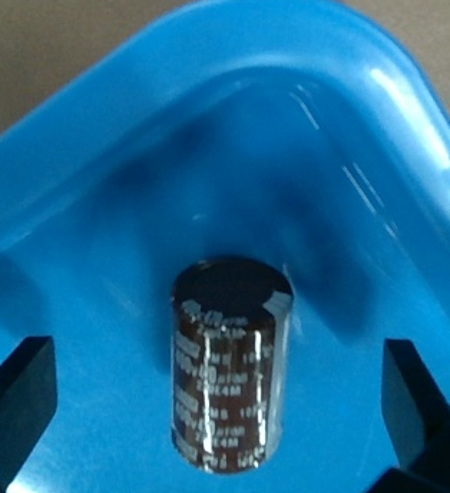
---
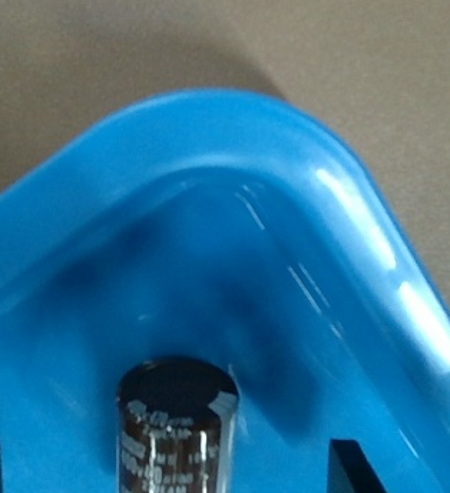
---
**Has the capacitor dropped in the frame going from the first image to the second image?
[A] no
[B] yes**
B

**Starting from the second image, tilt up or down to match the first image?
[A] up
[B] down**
B

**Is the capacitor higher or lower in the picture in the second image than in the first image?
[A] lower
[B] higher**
A

